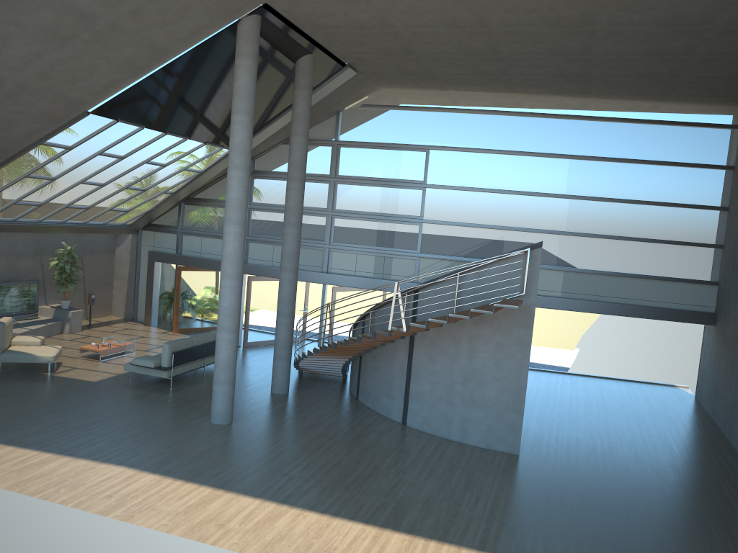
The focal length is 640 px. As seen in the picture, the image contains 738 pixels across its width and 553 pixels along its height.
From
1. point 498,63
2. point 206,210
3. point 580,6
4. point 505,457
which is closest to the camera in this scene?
point 580,6

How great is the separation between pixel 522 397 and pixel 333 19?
7.22 m

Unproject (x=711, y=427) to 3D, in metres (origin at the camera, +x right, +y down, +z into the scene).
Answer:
(7.30, 3.21, 13.61)

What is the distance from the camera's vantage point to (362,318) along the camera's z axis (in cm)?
1332

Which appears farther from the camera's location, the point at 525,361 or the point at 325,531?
the point at 525,361

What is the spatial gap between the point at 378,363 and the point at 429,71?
651 centimetres

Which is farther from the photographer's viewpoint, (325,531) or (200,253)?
(200,253)

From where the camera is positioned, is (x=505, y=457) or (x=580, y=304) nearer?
(x=505, y=457)

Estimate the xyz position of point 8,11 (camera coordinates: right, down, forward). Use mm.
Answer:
(-4643, -3419, 8228)

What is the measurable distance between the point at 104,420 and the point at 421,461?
5.34 meters

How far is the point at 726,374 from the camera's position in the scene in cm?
1361

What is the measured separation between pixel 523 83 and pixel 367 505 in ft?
33.3

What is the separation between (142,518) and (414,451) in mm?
4581

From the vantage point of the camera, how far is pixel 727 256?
48.2 feet

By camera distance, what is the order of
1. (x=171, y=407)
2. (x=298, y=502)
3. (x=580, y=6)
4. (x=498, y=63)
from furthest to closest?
(x=498, y=63), (x=171, y=407), (x=580, y=6), (x=298, y=502)

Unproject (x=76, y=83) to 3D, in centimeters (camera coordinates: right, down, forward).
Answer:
(-481, -317, 1052)

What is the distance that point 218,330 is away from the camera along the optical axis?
1099 cm

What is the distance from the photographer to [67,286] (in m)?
17.6

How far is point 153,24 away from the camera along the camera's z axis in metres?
9.74

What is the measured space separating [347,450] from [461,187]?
26.4ft

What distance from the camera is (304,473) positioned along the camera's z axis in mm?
9266

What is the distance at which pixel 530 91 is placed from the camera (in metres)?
15.1

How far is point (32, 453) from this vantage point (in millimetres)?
9117
